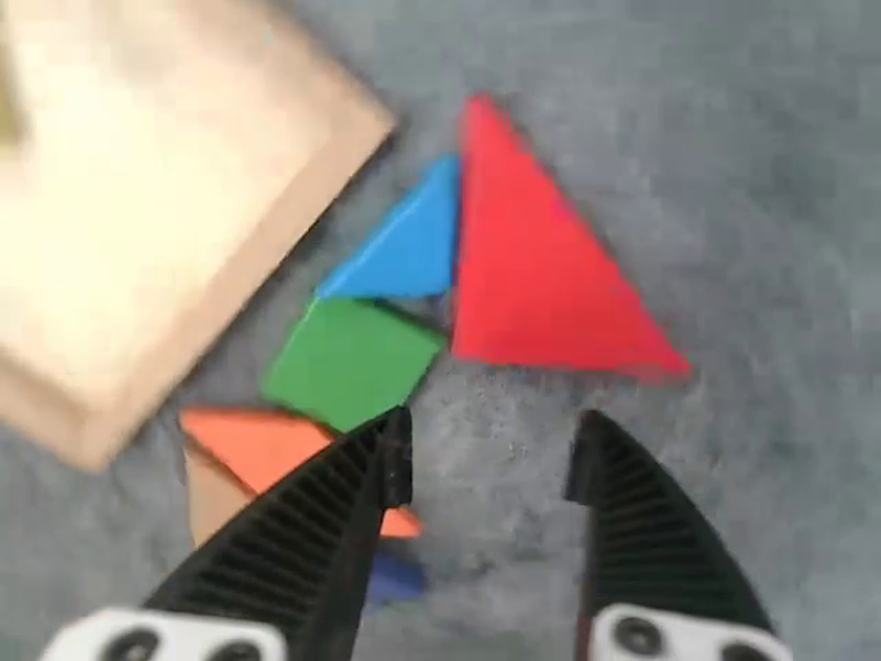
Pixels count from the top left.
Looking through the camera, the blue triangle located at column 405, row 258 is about 16 cm away.
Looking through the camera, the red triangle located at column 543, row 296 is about 17 cm away.
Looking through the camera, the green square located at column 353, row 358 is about 17 cm away.
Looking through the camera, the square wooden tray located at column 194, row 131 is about 15 cm away.
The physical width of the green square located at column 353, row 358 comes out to 4 cm.
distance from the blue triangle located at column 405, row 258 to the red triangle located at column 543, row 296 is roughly 4 cm
